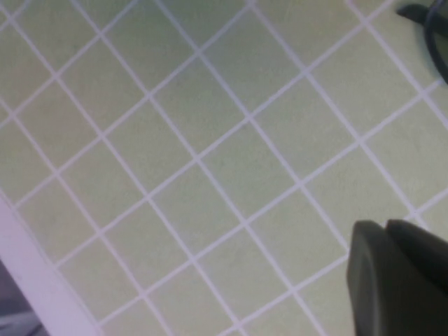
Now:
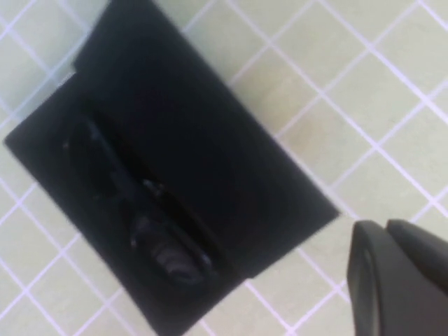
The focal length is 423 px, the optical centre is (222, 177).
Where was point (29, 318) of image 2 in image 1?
out of view
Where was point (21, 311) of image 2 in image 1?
out of view
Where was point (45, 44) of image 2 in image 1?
out of view
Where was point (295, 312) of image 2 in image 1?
out of view
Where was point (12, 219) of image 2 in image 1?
out of view
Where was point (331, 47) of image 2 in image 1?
out of view
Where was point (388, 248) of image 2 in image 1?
on the gripper
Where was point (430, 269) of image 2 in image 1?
on the gripper
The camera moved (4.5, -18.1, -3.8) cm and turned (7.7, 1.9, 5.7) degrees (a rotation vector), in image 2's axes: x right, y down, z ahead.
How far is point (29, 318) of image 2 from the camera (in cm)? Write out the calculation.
Same point in image 1: out of view, so can't triangulate
Estimated depth ≈ 31.8 cm
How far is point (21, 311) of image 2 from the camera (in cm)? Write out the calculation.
Same point in image 1: out of view, so can't triangulate
Estimated depth ≈ 31.9 cm
